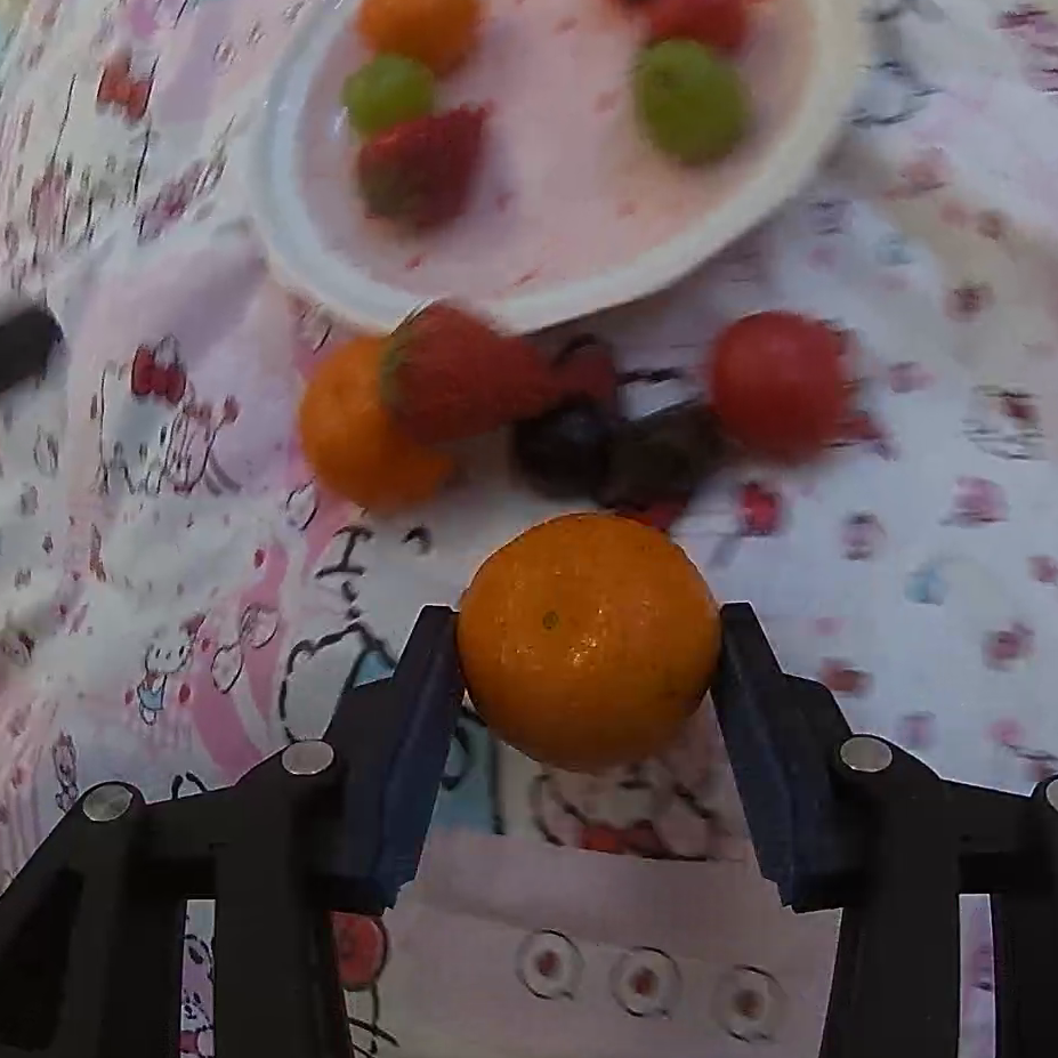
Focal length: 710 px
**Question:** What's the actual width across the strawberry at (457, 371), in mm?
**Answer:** Maybe 33mm.

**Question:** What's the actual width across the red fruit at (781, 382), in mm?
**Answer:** Maybe 32mm.

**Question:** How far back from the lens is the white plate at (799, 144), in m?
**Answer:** The camera is 0.151m from the white plate at (799, 144).

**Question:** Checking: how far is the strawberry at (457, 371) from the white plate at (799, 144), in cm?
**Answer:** They're about 9.6cm apart.

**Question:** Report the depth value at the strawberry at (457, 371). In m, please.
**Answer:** The strawberry at (457, 371) sits about 0.141m away.

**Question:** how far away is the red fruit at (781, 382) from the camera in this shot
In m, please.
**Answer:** Roughly 0.141m.

